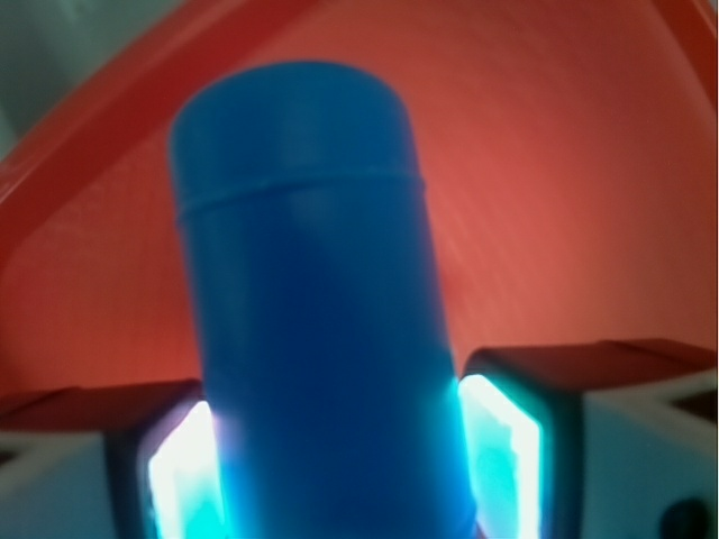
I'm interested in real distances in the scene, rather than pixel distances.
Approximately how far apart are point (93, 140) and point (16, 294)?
69mm

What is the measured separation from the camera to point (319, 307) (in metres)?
0.07

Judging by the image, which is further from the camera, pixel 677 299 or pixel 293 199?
pixel 677 299

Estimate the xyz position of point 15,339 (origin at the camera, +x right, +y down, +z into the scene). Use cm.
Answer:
(-12.9, 2.6, 13.5)

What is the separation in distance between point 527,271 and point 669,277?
0.05 metres

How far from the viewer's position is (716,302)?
0.12 meters

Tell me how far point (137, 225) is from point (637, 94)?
0.18 meters

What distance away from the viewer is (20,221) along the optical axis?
0.412 feet

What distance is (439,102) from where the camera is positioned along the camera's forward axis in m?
0.12

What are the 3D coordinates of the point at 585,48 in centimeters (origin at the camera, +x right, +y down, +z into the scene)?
(8.0, -7.4, 11.2)

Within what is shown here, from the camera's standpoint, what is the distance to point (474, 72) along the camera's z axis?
0.12 m

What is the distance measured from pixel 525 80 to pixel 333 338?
4.19 inches

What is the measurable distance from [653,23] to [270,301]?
156mm

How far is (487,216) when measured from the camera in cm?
12.2

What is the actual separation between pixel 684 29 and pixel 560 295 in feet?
0.34

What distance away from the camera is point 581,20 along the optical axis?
11.1cm

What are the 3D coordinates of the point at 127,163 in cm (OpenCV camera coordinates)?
(-7.4, -3.9, 12.4)

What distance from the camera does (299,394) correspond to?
0.07 m

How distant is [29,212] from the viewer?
0.410 feet

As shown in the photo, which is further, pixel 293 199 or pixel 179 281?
pixel 179 281

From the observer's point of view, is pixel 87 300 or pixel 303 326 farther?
pixel 87 300
